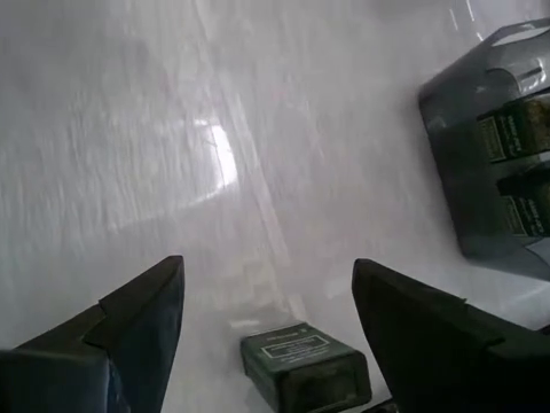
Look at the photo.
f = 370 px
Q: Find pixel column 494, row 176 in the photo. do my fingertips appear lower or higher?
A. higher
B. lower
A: B
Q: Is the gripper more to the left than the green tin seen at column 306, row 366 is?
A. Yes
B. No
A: A
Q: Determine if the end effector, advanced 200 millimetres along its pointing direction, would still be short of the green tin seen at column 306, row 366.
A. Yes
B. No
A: B
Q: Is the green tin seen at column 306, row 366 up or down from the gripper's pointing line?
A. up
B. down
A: B
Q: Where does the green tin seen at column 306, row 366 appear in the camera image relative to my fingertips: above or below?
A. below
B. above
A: A
